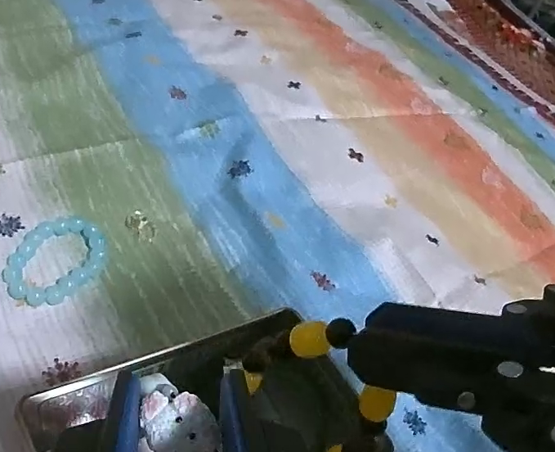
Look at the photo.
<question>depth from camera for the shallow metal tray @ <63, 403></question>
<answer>17.8 centimeters</answer>
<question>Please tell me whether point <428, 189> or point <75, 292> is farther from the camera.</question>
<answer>point <428, 189></answer>
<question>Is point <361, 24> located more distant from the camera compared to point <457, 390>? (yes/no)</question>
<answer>yes</answer>
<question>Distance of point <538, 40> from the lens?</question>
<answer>108.0 centimeters</answer>
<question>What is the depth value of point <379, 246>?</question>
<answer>40.7 centimeters</answer>
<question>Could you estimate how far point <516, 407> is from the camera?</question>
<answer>10.7 centimeters</answer>
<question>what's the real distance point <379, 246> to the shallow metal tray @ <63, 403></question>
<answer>28.9 centimeters</answer>
